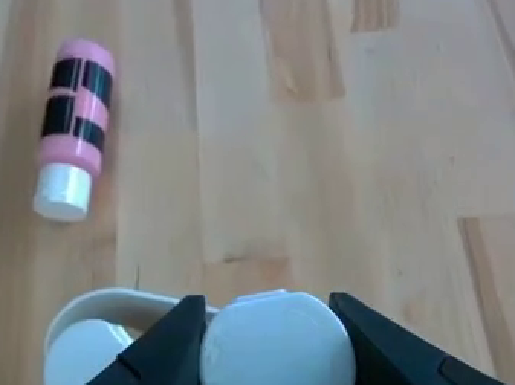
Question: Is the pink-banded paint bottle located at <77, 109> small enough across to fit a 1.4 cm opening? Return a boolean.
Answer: False

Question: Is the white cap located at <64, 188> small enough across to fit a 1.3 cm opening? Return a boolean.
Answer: False

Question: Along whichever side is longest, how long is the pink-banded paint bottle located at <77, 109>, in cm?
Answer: I'd say 10.2 cm.

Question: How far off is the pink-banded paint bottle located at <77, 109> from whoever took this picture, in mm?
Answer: Looks like 260 mm.

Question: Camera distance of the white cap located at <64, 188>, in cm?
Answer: Estimated at 24.8 cm.

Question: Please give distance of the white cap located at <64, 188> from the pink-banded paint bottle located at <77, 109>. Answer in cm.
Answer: The distance is about 4.4 cm.

